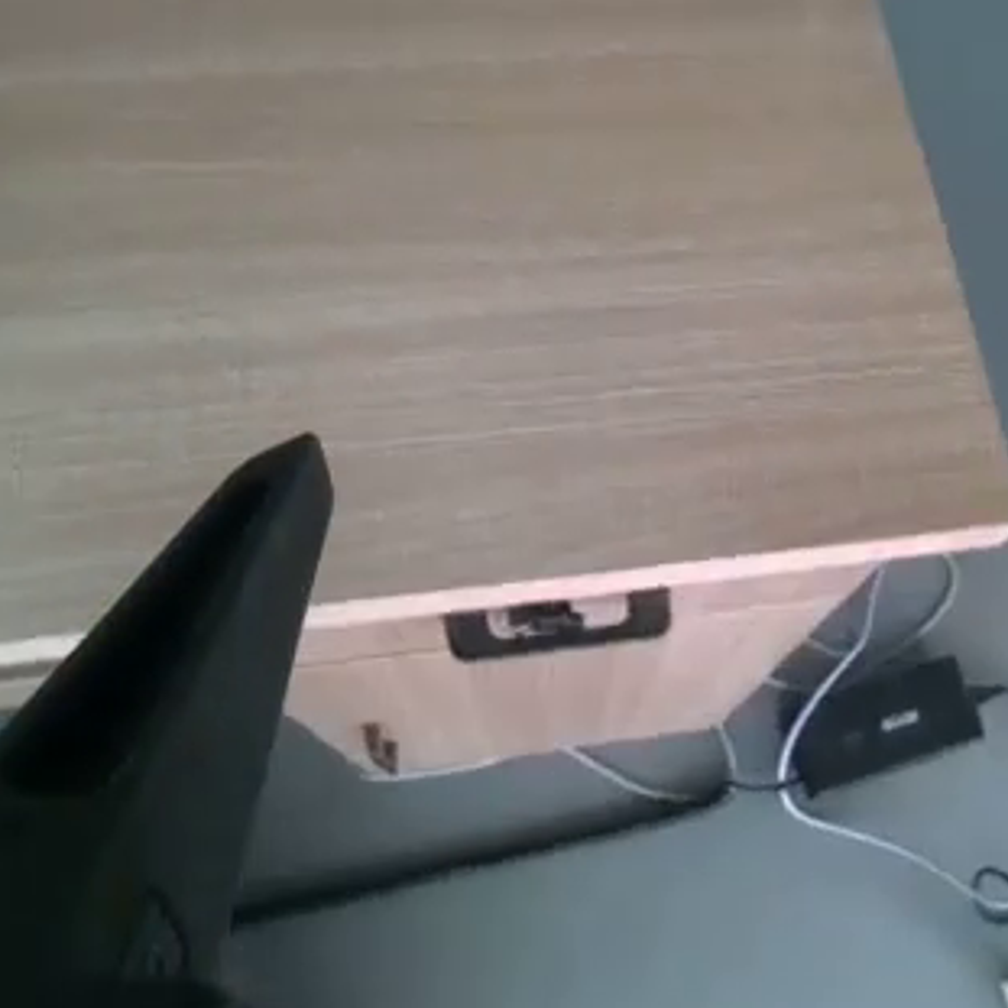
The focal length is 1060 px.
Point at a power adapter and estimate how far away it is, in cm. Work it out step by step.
Position in the image: (899, 717)
Edge pixels: (866, 681), (894, 767)
Apparent size = √((894 - 866)² + (767 - 681)²) = 90 px
Physical size ≈ 9.6 cm
Depth = focal length · physical size / apparent size = 1060 · 9.6 / 90 = 113.1 cm
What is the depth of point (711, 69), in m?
0.523
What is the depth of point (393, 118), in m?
0.487
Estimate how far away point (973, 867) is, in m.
1.103
